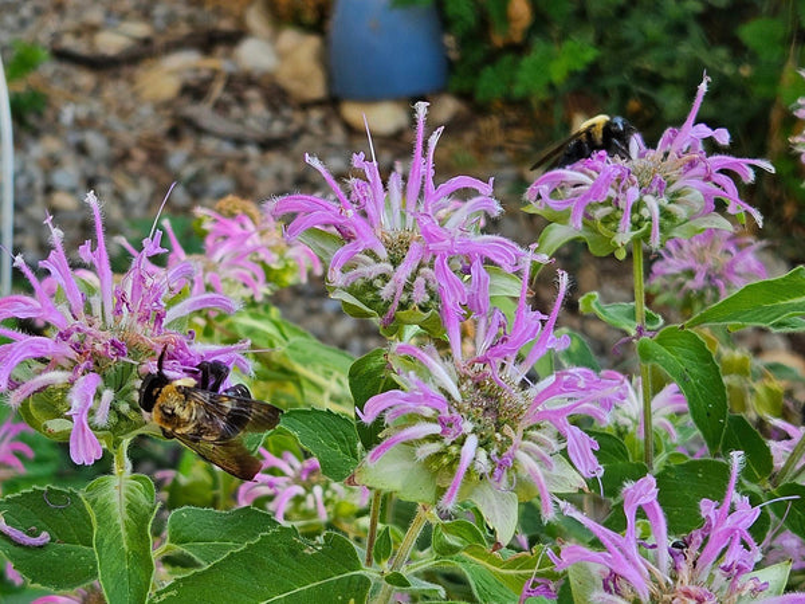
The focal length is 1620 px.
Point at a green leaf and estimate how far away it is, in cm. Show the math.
Position in the image: (691, 379)
Edge pixels: (663, 329), (723, 434)
Span in the image = sqrt((723 - 663)**2 + (434 - 329)**2) = 121 px
Real span ~ 2.7 cm
Distance = focal length * real span / span in the image = 1620 * 2.7 / 121 = 36.1 cm
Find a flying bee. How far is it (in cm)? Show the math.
Position in the image: (208, 415)
Edge pixels: (145, 377), (260, 463)
Span in the image = sqrt((260 - 145)**2 + (463 - 377)**2) = 144 px
Real span ~ 2.9 cm
Distance = focal length * real span / span in the image = 1620 * 2.9 / 144 = 32.6 cm
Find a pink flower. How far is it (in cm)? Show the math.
Position in the image: (647, 189)
Edge pixels: (537, 211), (768, 163)
Span in the image = sqrt((768 - 537)**2 + (211 - 163)**2) = 236 px
Real span ~ 5.5 cm
Distance = focal length * real span / span in the image = 1620 * 5.5 / 236 = 37.8 cm
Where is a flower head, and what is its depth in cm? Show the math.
Position in the image: (493, 406)
Edge pixels: (361, 416), (624, 395)
Span in the image = sqrt((624 - 361)**2 + (416 - 395)**2) = 264 px
Real span ~ 5.3 cm
Distance = focal length * real span / span in the image = 1620 * 5.3 / 264 = 32.5 cm
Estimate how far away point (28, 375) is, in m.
0.337
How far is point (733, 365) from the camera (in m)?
0.438
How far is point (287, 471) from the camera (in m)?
0.452
